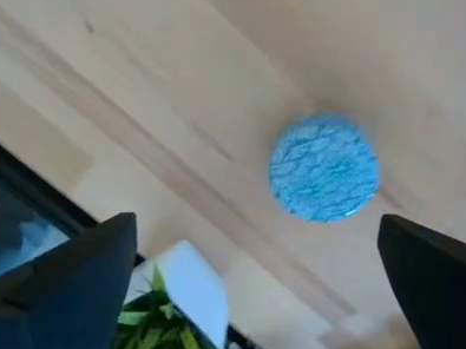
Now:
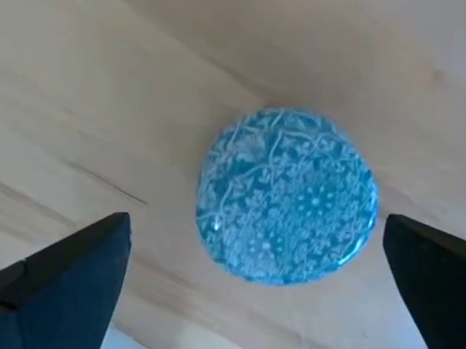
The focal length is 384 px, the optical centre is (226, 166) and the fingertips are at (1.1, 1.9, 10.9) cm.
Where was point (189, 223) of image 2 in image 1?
[261, 173]
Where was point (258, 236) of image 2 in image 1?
[305, 183]
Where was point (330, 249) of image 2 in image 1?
[346, 201]
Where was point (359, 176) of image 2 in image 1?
[367, 158]
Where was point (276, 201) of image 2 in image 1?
[318, 163]
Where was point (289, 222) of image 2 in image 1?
[324, 178]
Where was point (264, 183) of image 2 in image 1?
[312, 152]
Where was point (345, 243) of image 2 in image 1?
[355, 198]
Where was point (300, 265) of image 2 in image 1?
[325, 208]
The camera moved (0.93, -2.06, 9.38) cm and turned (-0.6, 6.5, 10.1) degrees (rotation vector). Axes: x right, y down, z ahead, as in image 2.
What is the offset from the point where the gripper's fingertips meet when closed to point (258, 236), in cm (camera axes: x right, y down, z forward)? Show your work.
In image 1: (305, 183)
Lens distortion: small
Corrected for the turn = (305, 183) rotated by (0.6, -6.5, -10.1) degrees = (262, 169)
Parallax in y = 169 − 236 = -67 px
Pixels from centre = 169 − 166 = 3 px
Depth = (focal length × move down − pixels from centre × move ahead) / parallax = (384 × (-2.06) − 3 × 9.38) / (-67) = (-791.04 − 28.14) / (-67) = -819.18 / (-67) = 12.2 cm
Right of the camera = (x − centre x) × depth / focal length = (258 − 226) × 12.2 / 384 = 1.0 cm
Down from the camera = (y − centre y) × depth / focal length = (236 − 166) × 12.2 / 384 = 2.2 cm
Offset = (right, down, depth) − fingertips = (1.0, 2.2, 12.2) − (1.1, 1.9, 10.9) = (-0.1, 0.3, 1.3) cm
Would closing now pinch that exact spot? maybe
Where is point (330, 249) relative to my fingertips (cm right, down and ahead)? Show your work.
In image 1: (346, 201)
Lens distortion: small
Corrected for the turn = (346, 201) rotated by (0.6, -6.5, -10.1) degrees = (304, 179)
Parallax in y = 179 − 249 = -70 px
Pixels from centre = 179 − 166 = 13 px
Depth = (focal length × move down − pixels from centre × move ahead) / parallax = (384 × (-2.06) − 13 × 9.38) / (-70) = (-791.04 − 121.94) / (-70) = -912.98 / (-70) = 13.0 cm
Right of the camera = (x − centre x) × depth / focal length = (330 − 226) × 13.0 / 384 = 3.5 cm
Down from the camera = (y − centre y) × depth / focal length = (249 − 166) × 13.0 / 384 = 2.8 cm
Offset = (right, down, depth) − fingertips = (3.5, 2.8, 13.0) − (1.1, 1.9, 10.9) = (2.4, 0.9, 2.1) cm
Would closing now pinch that exact spot? no
